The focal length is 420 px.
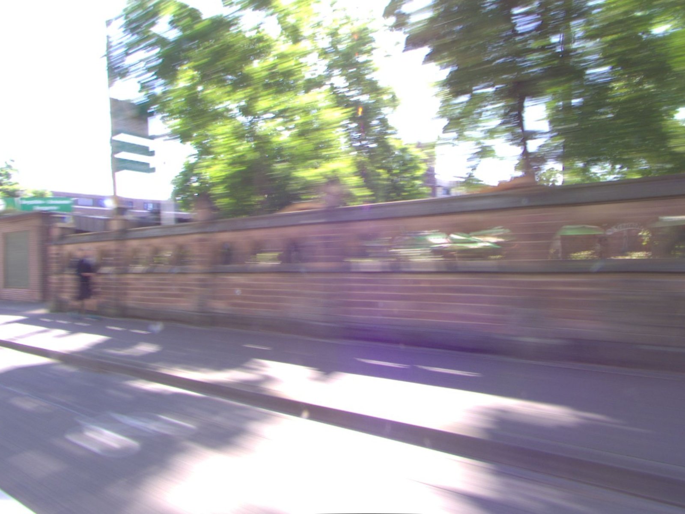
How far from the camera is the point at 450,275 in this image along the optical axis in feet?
20.5

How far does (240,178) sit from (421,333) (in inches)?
298

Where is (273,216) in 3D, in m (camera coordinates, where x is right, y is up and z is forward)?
(-1.66, 0.95, 10.35)

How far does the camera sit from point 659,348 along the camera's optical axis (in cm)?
472

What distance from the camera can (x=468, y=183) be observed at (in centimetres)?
1364

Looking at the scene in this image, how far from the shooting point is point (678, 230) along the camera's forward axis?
480 cm

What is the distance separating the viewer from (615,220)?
5.06m

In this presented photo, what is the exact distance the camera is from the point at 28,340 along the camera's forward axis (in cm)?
899

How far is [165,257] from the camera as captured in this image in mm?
12299

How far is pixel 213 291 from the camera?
939 centimetres

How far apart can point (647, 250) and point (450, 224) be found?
253cm

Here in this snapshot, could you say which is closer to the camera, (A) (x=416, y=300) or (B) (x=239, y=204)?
(A) (x=416, y=300)

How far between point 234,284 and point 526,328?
233 inches

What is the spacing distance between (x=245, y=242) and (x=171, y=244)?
253 centimetres

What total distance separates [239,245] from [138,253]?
13.8ft

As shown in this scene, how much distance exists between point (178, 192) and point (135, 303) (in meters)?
17.1

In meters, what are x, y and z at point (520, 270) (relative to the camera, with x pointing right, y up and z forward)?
(2.42, -0.17, 5.56)

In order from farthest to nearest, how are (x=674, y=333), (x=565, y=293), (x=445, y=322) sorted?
1. (x=445, y=322)
2. (x=565, y=293)
3. (x=674, y=333)

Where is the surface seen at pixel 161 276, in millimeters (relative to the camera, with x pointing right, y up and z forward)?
(-4379, -469, 10494)

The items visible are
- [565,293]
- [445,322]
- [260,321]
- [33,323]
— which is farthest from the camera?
[33,323]

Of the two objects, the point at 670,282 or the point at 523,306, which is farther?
the point at 523,306

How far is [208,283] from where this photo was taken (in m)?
9.44
